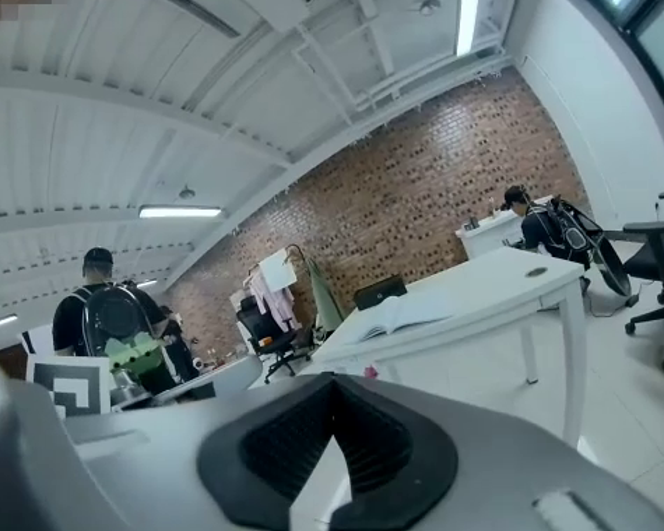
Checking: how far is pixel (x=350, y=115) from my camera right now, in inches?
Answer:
~97.0 inches.
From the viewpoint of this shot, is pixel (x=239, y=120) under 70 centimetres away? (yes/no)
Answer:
No.
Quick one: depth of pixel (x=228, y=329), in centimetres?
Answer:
~418.2 centimetres.
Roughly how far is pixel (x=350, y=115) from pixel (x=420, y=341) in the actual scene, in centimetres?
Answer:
~294.3 centimetres.
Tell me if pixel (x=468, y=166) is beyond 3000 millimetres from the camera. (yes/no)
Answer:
No.
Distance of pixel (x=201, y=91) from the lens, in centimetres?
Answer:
~137.2 centimetres.
